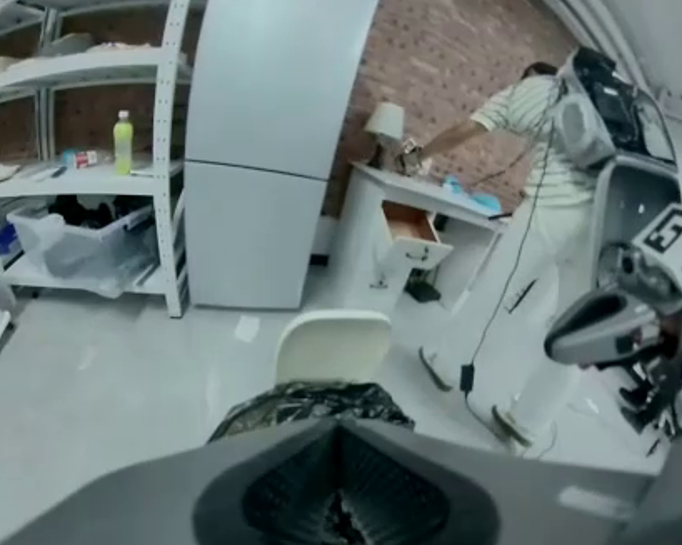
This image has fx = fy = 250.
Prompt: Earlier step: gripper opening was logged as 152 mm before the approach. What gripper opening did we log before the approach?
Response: 152 mm

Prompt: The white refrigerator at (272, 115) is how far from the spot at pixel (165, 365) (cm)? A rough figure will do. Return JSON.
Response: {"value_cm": 100}

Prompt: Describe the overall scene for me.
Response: A room with a brick-patterned wall has metal shelving on the left, a tall closed fridge next to it, and a white desk with a lamp and an open drawer. A person in a striped top is reaching over the desk, with part of a robot visible on the right. In the foreground there's a pale chair back and some black plastic near the gripper.

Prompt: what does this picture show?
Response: A wrist-camera view of a room with shelves, a fridge, and a person in a striped top working at a white desk beside some robot hardware.

